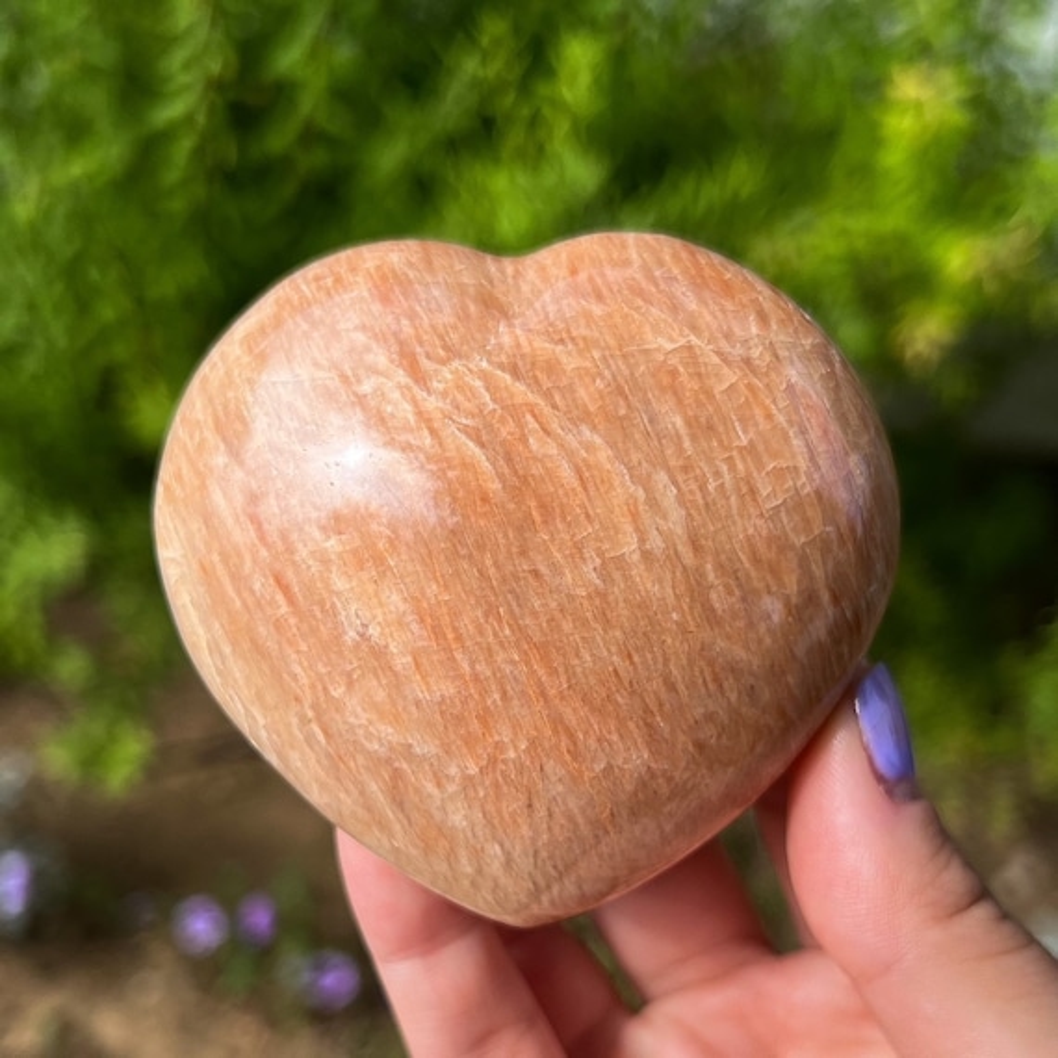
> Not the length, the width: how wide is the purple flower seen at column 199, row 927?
22 millimeters.
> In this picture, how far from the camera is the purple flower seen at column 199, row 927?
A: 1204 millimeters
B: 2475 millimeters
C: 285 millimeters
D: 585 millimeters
D: 585 millimeters
